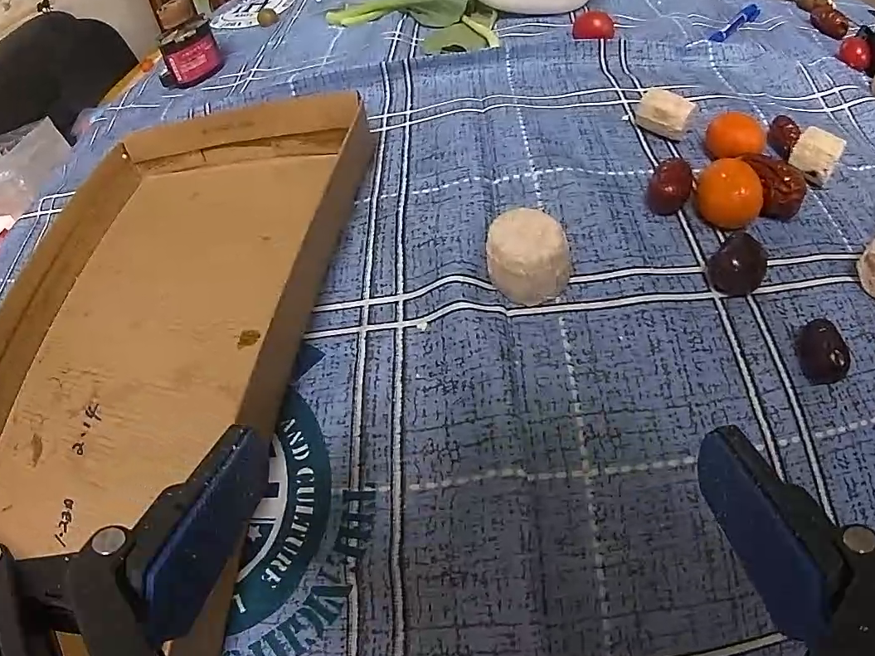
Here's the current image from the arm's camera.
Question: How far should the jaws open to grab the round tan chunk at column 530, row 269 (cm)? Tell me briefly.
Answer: About 3.2 centimeters, judging by the image.

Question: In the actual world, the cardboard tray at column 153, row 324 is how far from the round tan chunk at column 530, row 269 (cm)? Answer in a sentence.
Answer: I get 19.1 centimeters.

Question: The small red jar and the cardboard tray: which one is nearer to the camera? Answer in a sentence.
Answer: It looks like the cardboard tray is nearer.

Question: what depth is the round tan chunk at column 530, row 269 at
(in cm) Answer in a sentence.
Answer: It's 19.4 centimeters away.

